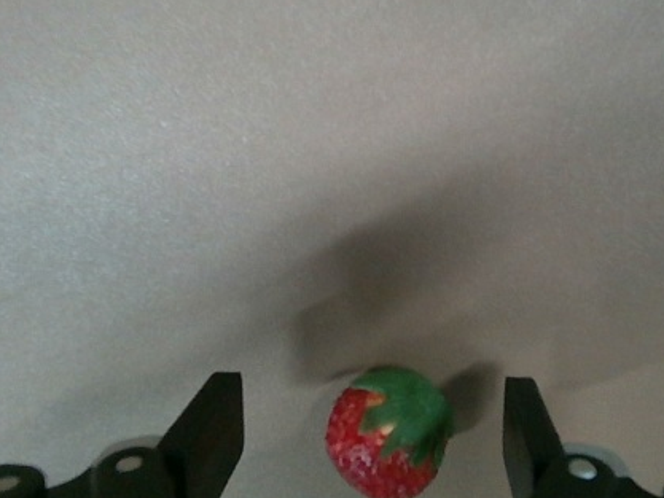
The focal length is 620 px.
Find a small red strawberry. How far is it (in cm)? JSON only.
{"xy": [390, 424], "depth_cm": 14.7}
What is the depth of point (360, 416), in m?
0.149
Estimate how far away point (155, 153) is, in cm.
15.8
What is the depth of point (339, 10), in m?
0.148
